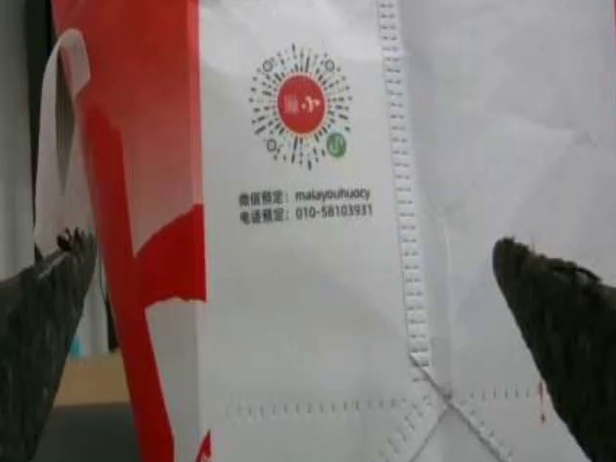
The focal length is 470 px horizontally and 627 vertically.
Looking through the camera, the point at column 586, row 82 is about 23.4 centimeters away.
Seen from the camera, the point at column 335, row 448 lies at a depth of 19.5 centimeters.
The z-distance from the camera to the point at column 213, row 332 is 19.7 centimeters.
